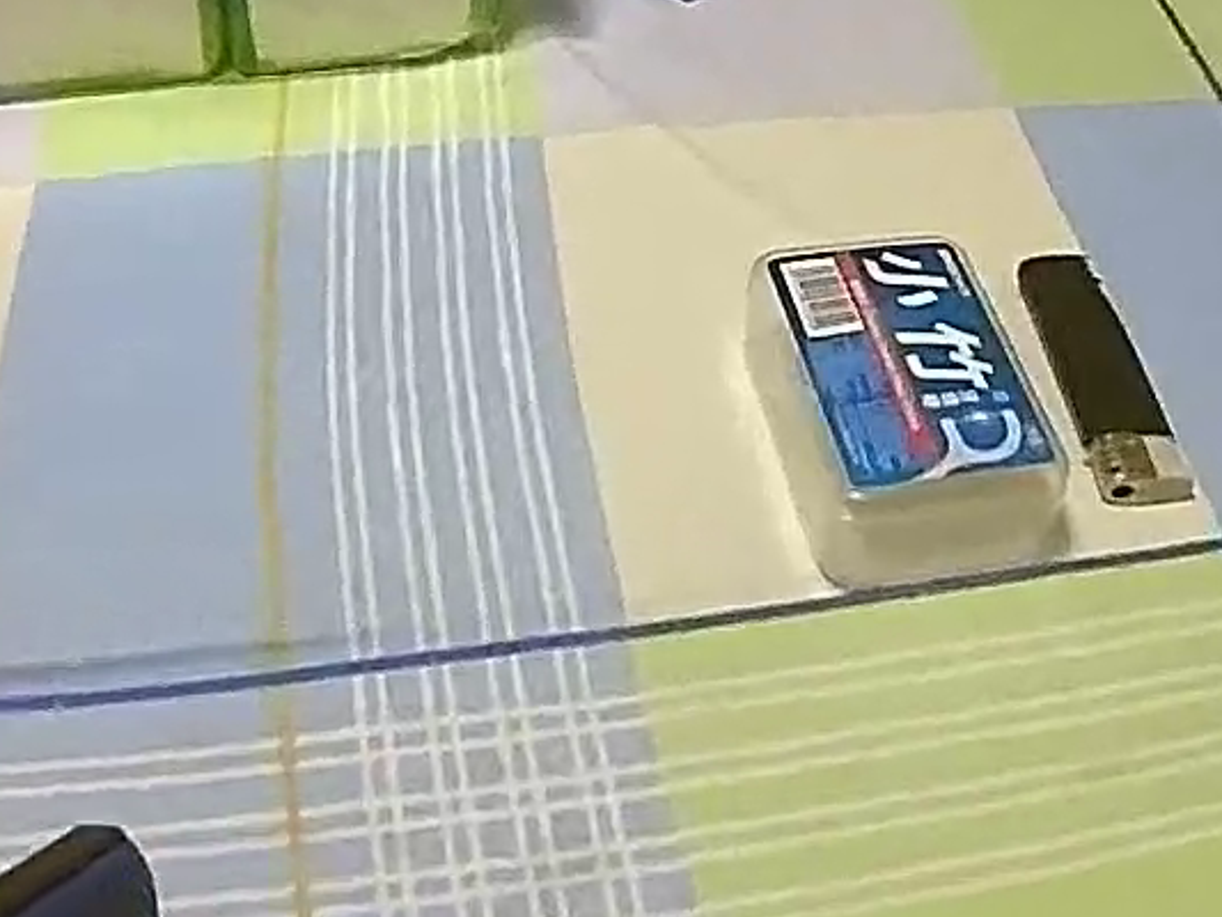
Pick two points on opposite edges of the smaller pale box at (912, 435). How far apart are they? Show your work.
True span ~ 8.4 cm
Opposite edges: (847, 247), (960, 572)
Span in pixels = sqrt((960 - 847)**2 + (572 - 247)**2) = 344 px
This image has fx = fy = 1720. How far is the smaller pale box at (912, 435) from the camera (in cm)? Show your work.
Depth = focal length * true span / span in pixels = 1720 * 8.4 / 344 = 42.0 cm
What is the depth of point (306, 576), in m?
0.374
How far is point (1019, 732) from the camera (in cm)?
36.2
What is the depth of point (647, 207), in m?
0.472
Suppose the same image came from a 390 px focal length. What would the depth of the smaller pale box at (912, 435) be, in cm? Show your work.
Depth = focal length * true span / span in pixels = 390 * 8.4 / 344 = 9.5 cm
